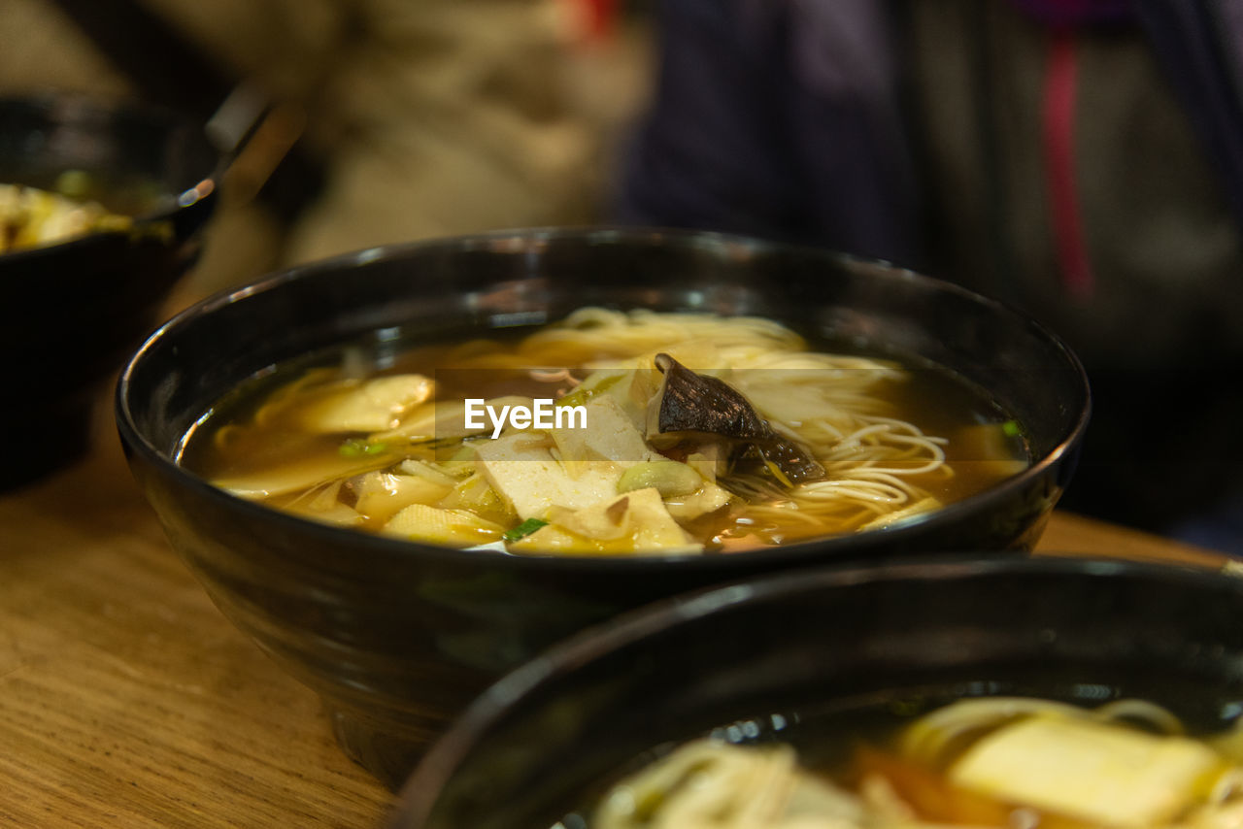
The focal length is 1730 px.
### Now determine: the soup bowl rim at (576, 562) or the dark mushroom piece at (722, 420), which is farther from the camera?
The dark mushroom piece.

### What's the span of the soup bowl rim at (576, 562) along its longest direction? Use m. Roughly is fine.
0.19 metres.

